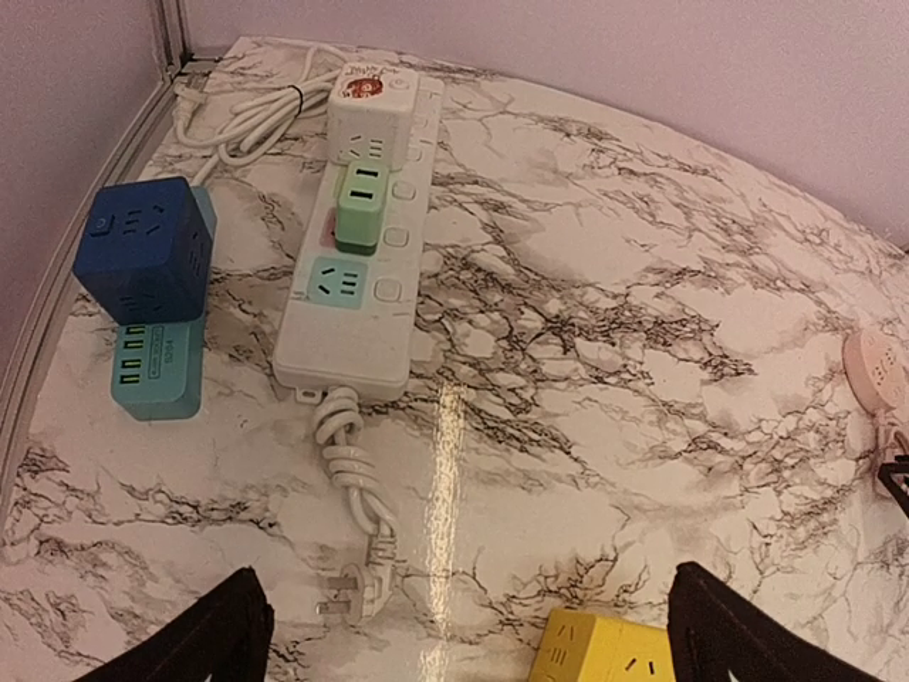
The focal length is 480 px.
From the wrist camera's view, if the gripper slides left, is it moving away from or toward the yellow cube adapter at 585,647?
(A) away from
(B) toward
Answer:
(A) away from
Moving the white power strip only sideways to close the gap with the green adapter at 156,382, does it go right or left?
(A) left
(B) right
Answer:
(A) left
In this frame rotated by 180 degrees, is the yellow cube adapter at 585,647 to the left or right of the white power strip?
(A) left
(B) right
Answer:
(A) left
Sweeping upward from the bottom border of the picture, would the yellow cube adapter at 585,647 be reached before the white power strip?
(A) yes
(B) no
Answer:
(A) yes
